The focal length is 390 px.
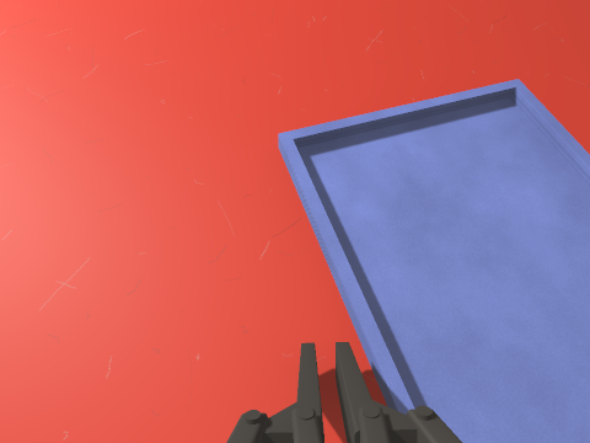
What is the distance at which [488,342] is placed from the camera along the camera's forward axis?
171 mm

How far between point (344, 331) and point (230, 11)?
0.25 metres

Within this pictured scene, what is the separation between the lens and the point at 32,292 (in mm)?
178

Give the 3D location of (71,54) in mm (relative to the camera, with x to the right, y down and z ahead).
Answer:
(-152, -114, 265)

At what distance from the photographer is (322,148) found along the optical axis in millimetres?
226

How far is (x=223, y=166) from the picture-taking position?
22.0 cm

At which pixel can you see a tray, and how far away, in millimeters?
(498, 271), 189 millimeters

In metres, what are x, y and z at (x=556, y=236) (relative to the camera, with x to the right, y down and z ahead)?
(0.135, 0.008, 0.201)

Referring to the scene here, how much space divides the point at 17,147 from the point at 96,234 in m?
0.08

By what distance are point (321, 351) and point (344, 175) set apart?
0.10 m

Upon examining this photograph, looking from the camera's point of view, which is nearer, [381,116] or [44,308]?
[44,308]

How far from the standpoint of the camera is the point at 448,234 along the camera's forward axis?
199mm

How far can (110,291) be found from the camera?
18.0cm

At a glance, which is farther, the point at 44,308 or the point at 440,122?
the point at 440,122

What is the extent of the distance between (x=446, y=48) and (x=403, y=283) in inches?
7.64

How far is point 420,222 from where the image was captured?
20.2cm

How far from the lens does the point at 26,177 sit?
211 mm
